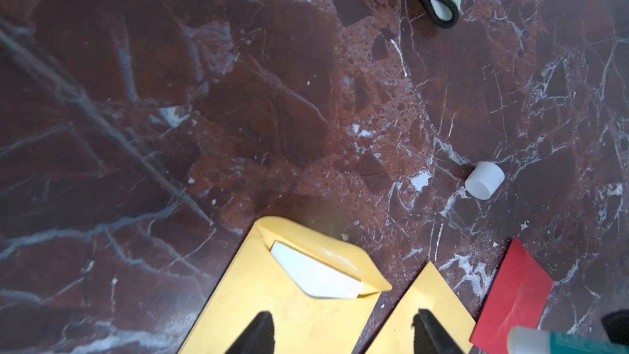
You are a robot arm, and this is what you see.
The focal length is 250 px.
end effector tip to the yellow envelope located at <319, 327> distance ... 9cm
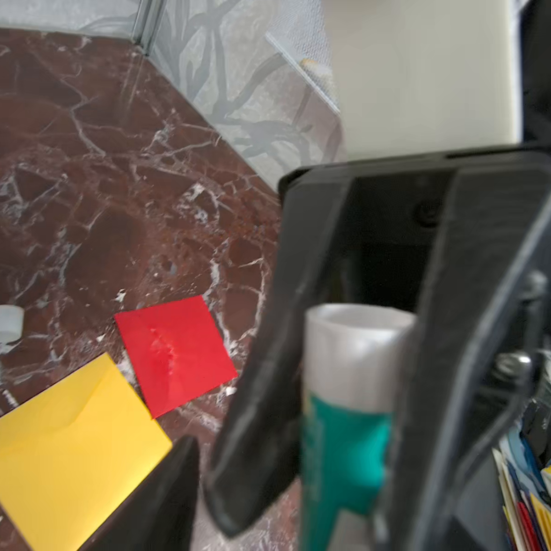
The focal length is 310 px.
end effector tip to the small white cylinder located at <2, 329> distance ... 28cm
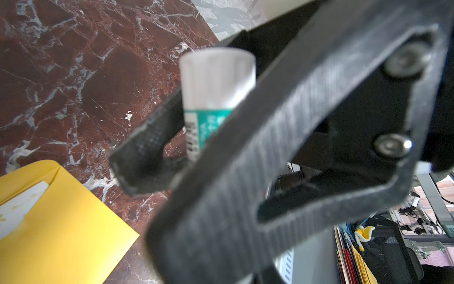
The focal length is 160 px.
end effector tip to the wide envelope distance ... 17cm
